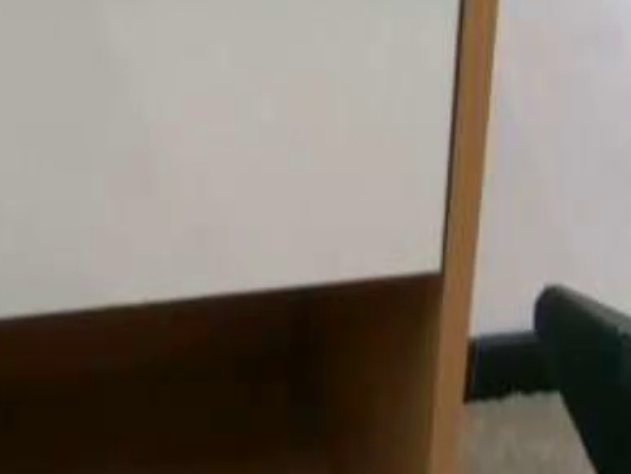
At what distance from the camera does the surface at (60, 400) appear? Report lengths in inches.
roughly 24.5 inches
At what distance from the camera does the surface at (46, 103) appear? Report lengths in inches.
roughly 10.6 inches
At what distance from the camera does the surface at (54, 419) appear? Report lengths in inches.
roughly 23.7 inches
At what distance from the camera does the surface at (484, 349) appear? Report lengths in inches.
roughly 29.1 inches
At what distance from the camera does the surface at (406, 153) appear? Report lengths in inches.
roughly 12.0 inches
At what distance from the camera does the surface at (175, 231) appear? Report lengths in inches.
roughly 11.7 inches
